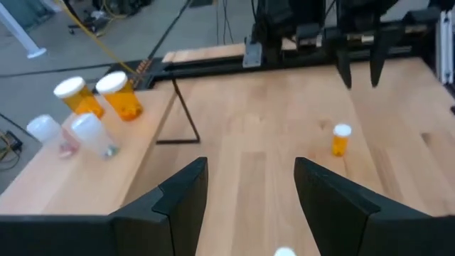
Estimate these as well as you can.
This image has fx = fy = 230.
Input: width of the slim orange bottle at (114, 86), in cm? No need to be exact. Digits only.
Output: 4
Input: Let me know the length of the slim orange bottle at (114, 86). Report lengths in cm. No need to be exact. Digits only.
Output: 7
Input: What's the distance from my viewpoint to the slim orange bottle at (114, 86), in cm? No need to be exact. Digits only.
Output: 32
